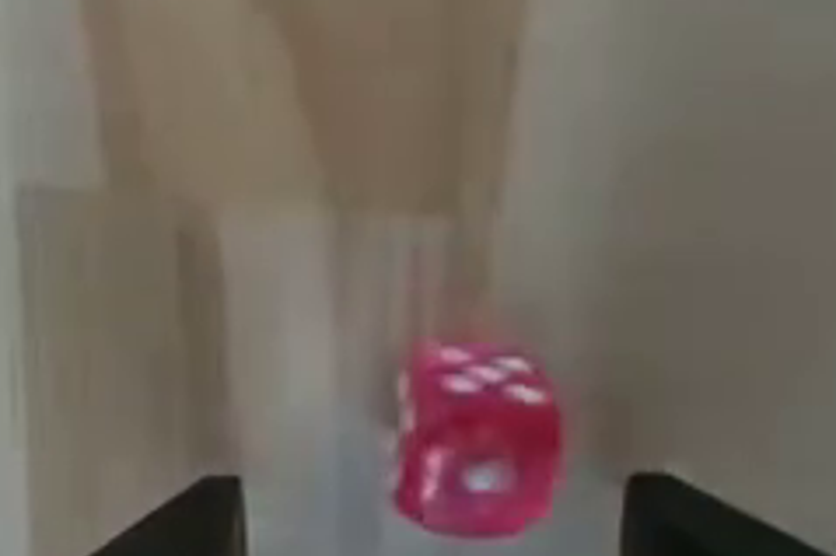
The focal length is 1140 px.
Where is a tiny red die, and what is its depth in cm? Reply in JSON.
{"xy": [477, 438], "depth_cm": 10.6}
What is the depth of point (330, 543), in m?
0.12
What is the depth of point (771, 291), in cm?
10.6
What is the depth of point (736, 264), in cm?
10.4
